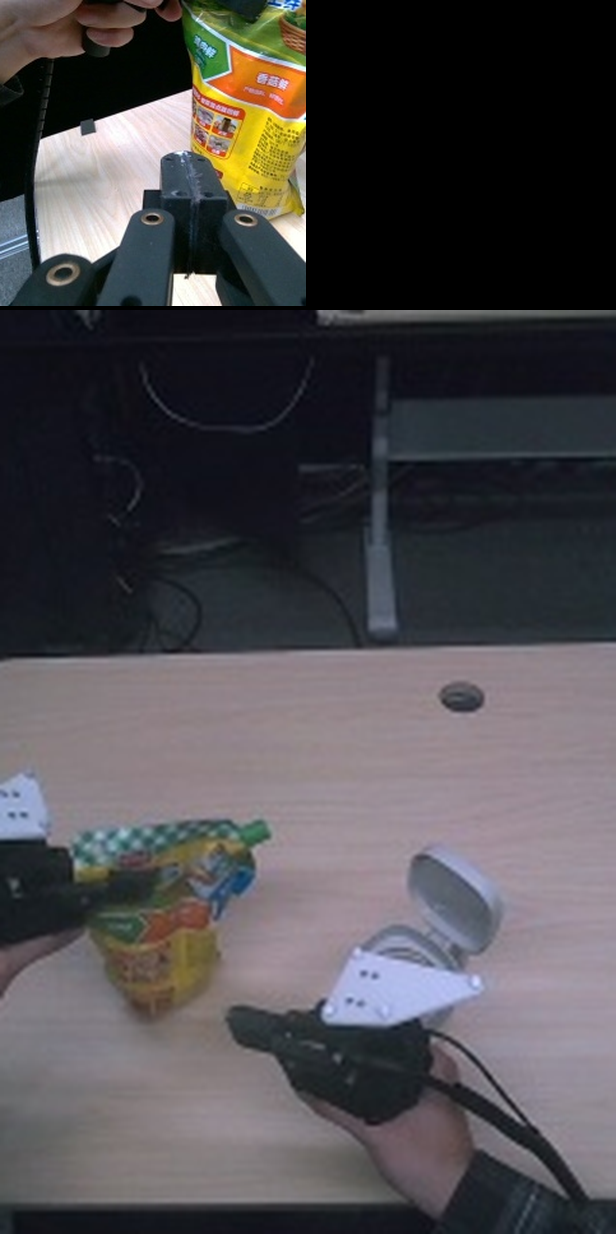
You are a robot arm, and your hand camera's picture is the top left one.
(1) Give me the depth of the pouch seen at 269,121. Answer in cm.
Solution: 16.0
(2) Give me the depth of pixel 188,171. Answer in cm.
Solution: 9.4
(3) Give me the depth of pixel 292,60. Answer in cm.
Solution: 14.1
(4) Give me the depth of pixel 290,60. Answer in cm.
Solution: 14.1
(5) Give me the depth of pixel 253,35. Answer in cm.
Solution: 14.7
